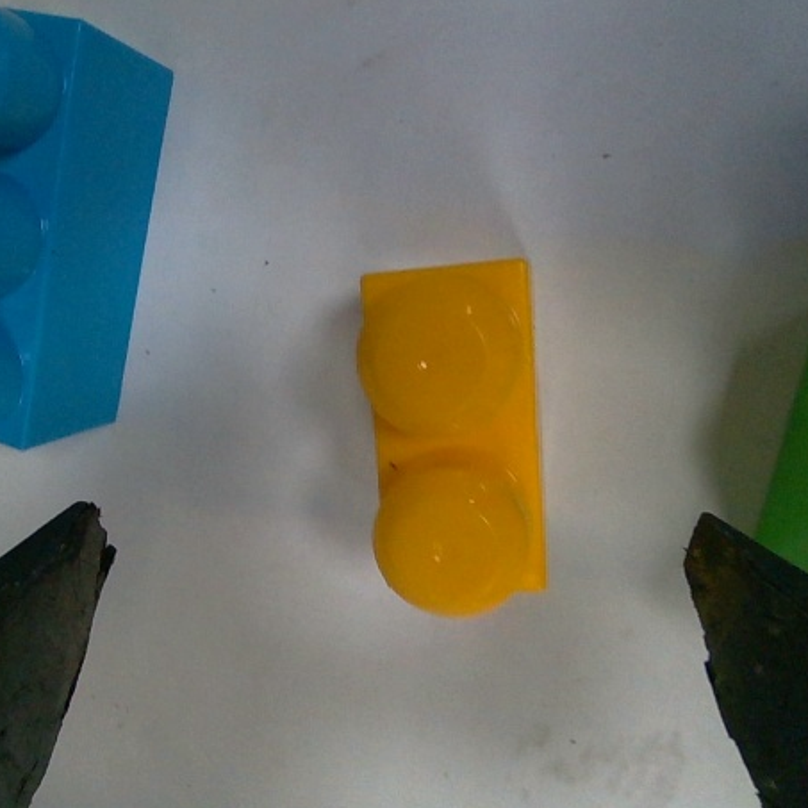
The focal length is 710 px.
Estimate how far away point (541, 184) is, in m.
0.15
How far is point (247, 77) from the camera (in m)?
0.17
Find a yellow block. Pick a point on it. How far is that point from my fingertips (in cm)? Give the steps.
Where the fingertips would meet: pixel (392, 528), depth ≈ 10.2 cm
Yellow block: pixel (446, 348), depth ≈ 11.2 cm
Forward = object depth - fingertip depth = 11.2 - 10.2 = 1.0 cm
Right of the fingertips ≈ 0.9 cm
Down from the fingertips ≈ -2.6 cm
Total distance = √(forward² + right² + down²) = √(1.0² + 0.9² + (-2.6)²) = 2.9 cm
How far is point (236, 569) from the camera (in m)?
0.20
